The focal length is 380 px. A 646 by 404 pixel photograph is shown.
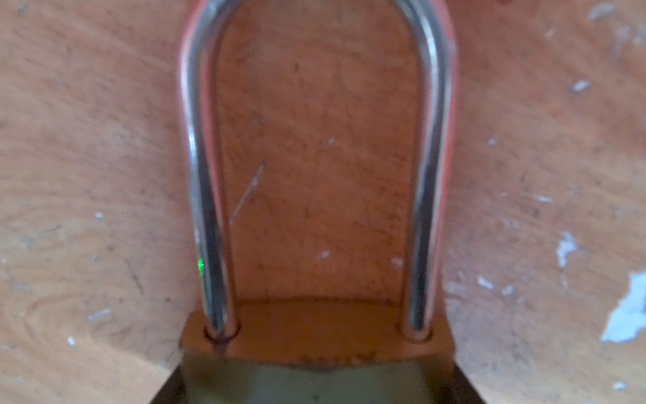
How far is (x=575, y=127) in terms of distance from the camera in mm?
73

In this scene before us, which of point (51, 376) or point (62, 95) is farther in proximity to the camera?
point (51, 376)

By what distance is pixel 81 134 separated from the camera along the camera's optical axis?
0.073m

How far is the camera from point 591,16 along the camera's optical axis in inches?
2.54

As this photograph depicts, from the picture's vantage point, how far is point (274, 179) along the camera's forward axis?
78 mm

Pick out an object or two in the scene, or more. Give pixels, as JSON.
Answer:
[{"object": "brass padlock", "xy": [312, 399]}]

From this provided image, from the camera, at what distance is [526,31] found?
0.065 metres

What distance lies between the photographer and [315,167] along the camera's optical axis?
0.251 ft

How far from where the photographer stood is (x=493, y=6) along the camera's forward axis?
0.064m

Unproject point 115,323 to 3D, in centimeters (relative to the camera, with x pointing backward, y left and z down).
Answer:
(-9.5, 5.1, 2.7)

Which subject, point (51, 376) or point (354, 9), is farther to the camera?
point (51, 376)

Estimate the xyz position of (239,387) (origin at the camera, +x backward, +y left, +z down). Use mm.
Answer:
(-80, 17, 34)

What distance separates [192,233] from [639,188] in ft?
0.308

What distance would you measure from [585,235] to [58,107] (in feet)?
0.365

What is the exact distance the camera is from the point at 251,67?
6.8 cm
